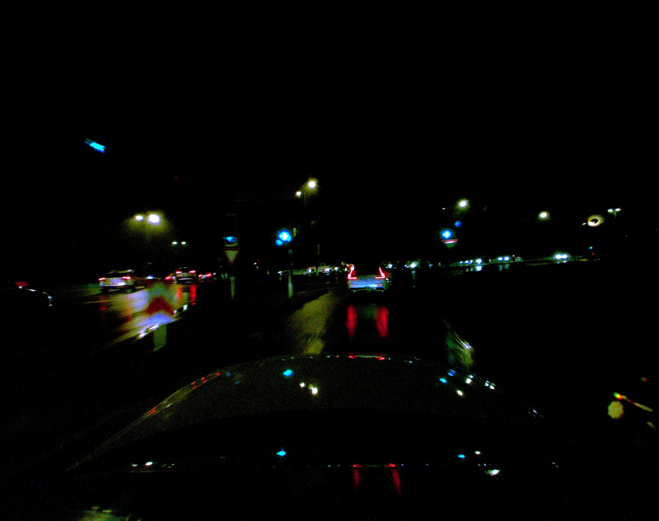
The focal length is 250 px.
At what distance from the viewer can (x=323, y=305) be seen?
8.72 metres

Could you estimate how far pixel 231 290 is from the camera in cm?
1493

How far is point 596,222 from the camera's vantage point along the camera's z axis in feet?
67.1

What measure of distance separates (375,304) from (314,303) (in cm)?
220

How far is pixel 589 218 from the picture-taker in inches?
824

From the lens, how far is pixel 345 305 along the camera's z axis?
867 centimetres

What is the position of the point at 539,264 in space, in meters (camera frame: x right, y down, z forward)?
(18.41, 0.50, 22.13)

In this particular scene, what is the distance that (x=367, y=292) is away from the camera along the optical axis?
33.2 ft

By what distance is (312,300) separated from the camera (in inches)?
388

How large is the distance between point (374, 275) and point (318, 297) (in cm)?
268

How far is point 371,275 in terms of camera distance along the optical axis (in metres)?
10.1

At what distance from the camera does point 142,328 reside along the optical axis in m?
6.24

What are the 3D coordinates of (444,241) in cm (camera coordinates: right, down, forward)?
(543, -87, 1218)

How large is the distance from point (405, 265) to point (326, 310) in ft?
101

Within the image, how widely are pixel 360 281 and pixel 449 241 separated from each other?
5282mm

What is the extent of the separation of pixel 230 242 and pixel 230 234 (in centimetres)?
97

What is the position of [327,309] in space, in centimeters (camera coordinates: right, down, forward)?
(-21, 161, 806)
